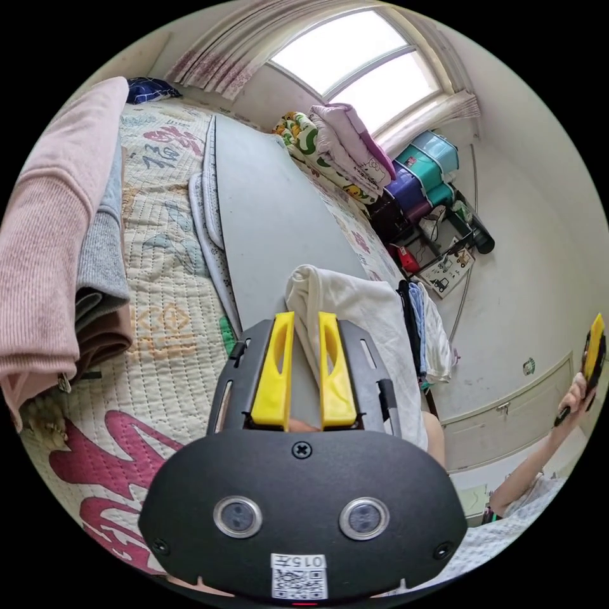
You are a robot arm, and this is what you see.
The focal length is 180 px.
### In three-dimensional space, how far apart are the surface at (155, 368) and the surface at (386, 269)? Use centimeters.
111.0 centimeters

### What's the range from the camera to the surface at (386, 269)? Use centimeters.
99.1 centimeters

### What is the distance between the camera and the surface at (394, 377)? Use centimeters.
26.7 centimeters

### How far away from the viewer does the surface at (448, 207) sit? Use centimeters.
159.4 centimeters

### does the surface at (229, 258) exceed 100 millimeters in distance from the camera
yes

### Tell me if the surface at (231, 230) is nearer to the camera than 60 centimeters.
yes

